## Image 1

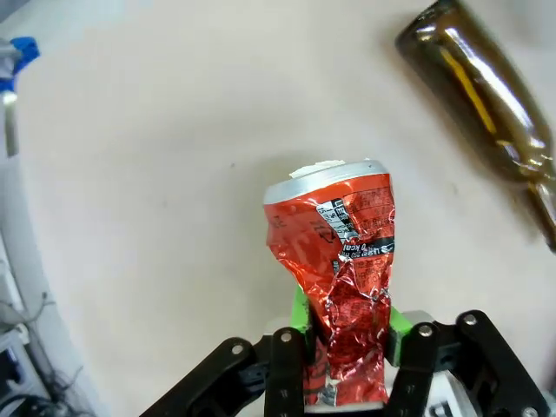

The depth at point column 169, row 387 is 8.9 inches.
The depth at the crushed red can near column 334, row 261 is 4.3 inches.
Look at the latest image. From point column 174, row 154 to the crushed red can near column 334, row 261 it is 5.2 inches.
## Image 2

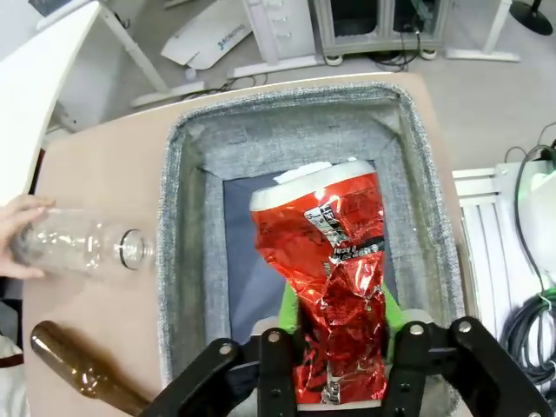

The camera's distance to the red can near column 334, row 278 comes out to 4.4 inches.
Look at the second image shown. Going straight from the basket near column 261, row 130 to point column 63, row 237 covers 9.6 inches.
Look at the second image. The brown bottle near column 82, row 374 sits 10.2 inches from the camera.
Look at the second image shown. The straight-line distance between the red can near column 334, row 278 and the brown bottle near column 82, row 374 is 12.3 inches.
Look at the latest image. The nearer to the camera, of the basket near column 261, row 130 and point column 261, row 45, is the basket near column 261, row 130.
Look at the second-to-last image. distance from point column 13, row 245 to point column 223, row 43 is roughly 57.6 inches
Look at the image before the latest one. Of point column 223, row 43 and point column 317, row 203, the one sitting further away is point column 223, row 43.
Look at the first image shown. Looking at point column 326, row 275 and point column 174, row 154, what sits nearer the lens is point column 326, row 275.
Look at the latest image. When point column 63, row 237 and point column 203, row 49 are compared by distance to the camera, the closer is point column 63, row 237.
